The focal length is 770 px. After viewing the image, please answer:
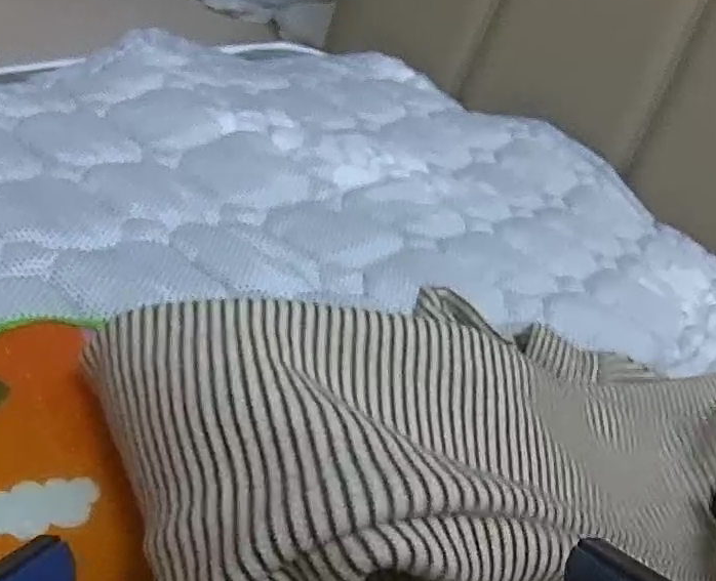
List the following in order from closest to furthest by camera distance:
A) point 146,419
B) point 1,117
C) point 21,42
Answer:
point 146,419, point 1,117, point 21,42

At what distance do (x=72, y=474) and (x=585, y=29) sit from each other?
65.4 centimetres

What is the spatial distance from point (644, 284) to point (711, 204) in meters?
0.212

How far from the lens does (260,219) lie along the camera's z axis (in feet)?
1.335

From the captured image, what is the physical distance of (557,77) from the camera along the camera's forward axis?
72.2cm

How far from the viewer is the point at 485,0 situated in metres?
0.741

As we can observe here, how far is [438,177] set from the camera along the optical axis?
543mm

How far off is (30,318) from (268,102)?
0.326 m

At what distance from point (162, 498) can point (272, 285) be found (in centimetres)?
17.4

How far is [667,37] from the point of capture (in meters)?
0.659

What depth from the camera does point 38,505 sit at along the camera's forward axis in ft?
0.643

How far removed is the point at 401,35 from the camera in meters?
0.796

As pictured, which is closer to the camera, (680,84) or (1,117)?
(1,117)

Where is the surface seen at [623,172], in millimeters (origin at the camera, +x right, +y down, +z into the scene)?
(257, -117, 710)

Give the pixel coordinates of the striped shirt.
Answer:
[315, 440]

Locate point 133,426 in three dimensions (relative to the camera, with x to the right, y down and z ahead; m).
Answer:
(-0.061, 0.037, 0.202)

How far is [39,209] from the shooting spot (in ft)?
1.097

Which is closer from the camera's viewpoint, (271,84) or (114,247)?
(114,247)
